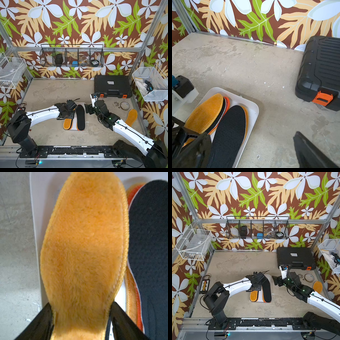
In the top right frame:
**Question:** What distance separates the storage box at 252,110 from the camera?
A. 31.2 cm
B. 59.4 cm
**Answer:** A.

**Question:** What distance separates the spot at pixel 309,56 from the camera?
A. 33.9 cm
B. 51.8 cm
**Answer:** A.

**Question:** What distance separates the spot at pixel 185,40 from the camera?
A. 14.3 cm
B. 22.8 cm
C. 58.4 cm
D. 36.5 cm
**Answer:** C.

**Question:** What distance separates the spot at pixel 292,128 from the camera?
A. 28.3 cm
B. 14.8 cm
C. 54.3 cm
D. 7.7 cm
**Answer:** A.

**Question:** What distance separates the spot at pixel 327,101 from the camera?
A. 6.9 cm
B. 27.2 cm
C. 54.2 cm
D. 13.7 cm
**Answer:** B.

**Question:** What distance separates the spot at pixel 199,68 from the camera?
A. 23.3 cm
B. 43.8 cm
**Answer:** B.

